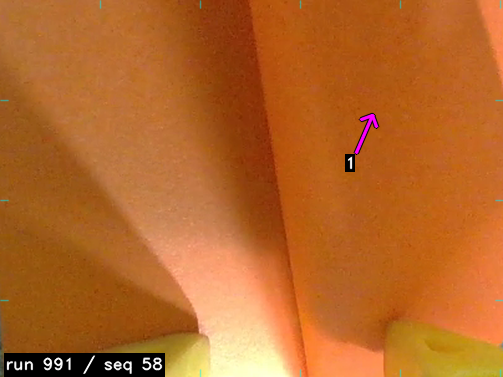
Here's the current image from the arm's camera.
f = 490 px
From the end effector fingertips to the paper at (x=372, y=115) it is 4.7 centimeters.
